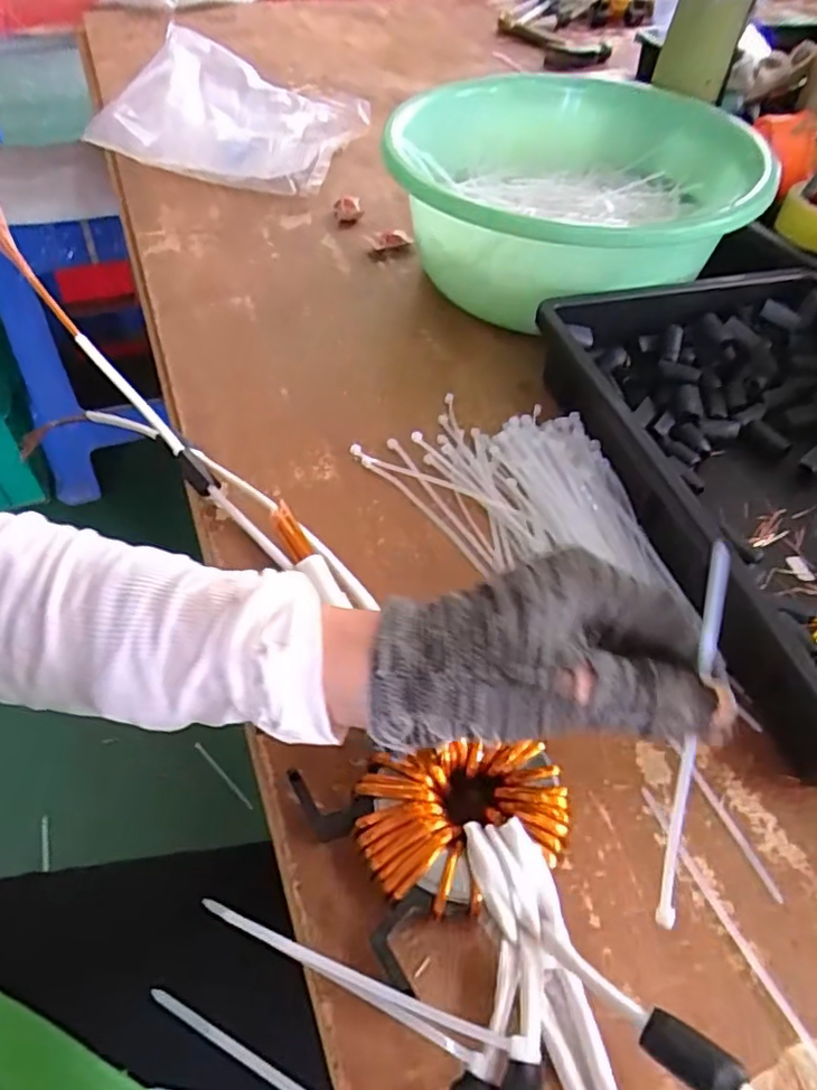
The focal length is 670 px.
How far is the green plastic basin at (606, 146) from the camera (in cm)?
59.6
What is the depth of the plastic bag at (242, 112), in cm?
74.1
